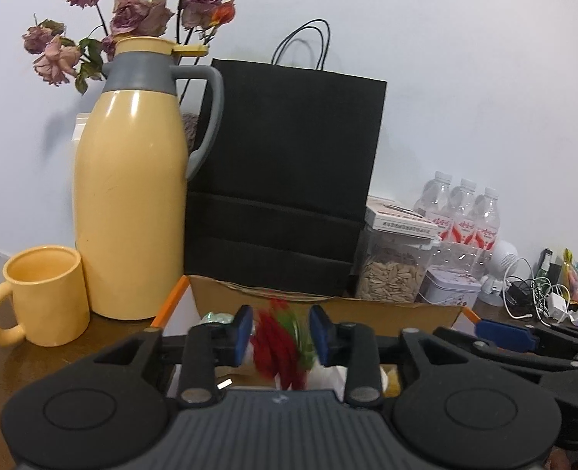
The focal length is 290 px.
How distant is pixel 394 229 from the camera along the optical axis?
0.358 m

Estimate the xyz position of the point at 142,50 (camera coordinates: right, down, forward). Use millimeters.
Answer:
(-151, -195, 226)

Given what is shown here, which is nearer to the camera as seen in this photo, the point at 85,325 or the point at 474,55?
the point at 85,325

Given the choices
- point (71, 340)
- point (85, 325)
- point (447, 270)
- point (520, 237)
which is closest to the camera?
point (71, 340)

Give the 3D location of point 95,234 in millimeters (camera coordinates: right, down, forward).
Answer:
(-201, -2, 250)

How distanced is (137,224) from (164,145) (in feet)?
0.277

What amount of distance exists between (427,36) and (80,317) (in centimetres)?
70.7

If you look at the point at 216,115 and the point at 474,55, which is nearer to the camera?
the point at 216,115

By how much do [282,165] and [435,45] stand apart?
40.6cm

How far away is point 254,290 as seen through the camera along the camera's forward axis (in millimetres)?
282

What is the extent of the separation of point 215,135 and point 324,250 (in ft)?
0.725

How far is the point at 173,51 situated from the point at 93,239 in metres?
0.220

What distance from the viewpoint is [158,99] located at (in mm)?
252

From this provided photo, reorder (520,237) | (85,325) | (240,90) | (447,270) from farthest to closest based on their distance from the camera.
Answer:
1. (520,237)
2. (447,270)
3. (240,90)
4. (85,325)

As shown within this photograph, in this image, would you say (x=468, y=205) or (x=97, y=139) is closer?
(x=97, y=139)

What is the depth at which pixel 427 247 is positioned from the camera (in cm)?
37.7

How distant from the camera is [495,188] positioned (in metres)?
0.496

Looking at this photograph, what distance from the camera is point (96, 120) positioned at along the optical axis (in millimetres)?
231

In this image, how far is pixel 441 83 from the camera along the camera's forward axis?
441 mm

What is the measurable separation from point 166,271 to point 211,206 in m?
0.132

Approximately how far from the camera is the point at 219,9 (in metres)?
0.229

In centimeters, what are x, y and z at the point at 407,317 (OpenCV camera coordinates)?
(13.7, 9.3, 30.1)

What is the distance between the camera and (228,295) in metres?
0.280
